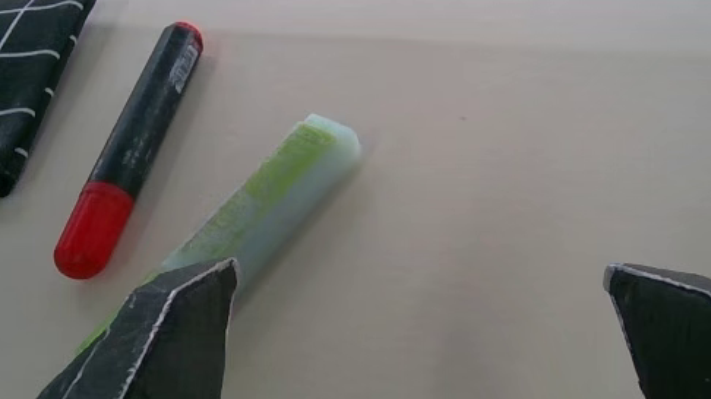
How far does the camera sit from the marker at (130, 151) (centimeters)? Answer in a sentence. The camera sees the marker at (130, 151) at a depth of 21.3 centimeters.
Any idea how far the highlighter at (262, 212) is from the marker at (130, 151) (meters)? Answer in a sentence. The marker at (130, 151) lies at a distance from the highlighter at (262, 212) of about 0.065 meters.
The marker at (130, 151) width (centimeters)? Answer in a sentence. Side to side, the width of the marker at (130, 151) is about 1.8 centimeters.
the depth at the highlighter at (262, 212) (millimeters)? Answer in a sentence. Relative to the camera, the highlighter at (262, 212) sits at a depth of 186 millimeters.
